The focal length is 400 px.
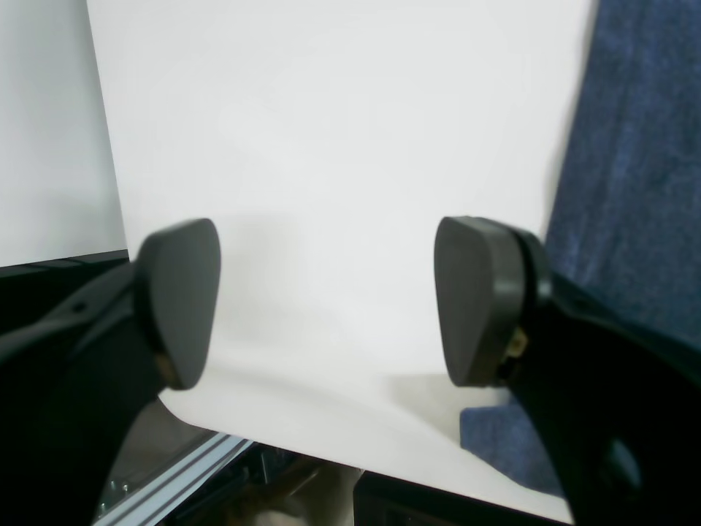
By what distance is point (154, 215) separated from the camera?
1.068 feet

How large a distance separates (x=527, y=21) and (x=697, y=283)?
138 millimetres

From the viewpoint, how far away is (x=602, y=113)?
0.178m

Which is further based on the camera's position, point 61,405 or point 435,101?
point 435,101

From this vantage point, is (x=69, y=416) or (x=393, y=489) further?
(x=393, y=489)

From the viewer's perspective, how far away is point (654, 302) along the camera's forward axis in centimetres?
17.8

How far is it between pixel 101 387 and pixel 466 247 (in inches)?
3.03

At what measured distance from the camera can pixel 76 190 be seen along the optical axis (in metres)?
0.472

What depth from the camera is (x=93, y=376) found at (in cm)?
6.8

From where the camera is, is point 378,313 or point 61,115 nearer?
point 378,313

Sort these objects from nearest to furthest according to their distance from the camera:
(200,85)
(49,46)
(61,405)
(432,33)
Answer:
(61,405)
(432,33)
(200,85)
(49,46)

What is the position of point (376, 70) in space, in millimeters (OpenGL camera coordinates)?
(15, 110, -229)

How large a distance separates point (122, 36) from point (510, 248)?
0.369 m

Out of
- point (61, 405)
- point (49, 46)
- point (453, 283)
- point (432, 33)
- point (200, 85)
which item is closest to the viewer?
point (61, 405)

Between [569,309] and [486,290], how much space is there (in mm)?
14

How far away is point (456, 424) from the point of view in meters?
0.237

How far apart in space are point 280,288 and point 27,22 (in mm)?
410

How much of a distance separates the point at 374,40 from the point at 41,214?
439mm

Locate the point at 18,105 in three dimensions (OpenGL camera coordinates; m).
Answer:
(-0.356, 0.169, -0.411)

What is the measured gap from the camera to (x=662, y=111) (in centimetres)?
16.8

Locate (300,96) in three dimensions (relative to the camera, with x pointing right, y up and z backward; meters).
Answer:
(-0.033, 0.107, -0.257)

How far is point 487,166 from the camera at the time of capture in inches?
8.14

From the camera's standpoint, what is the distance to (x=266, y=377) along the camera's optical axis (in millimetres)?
310
